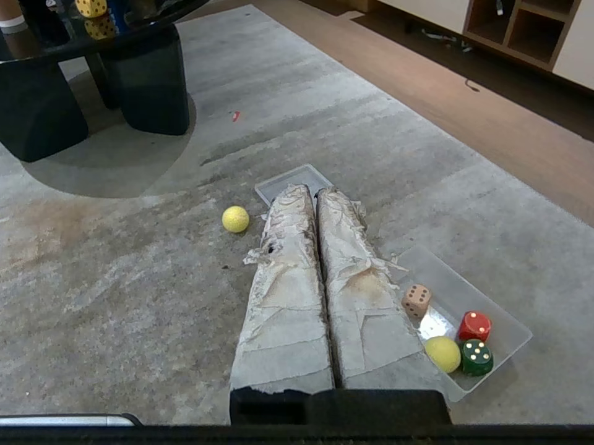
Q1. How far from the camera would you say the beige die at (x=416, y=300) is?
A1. approximately 78 cm

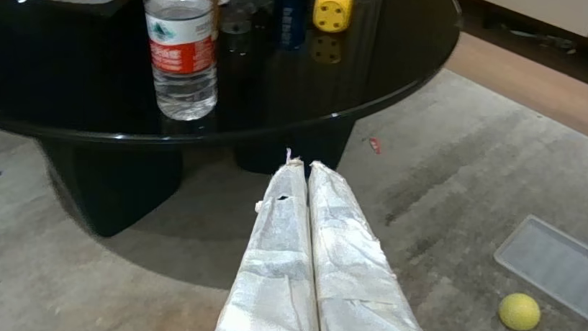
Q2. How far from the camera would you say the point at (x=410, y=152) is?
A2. approximately 122 cm

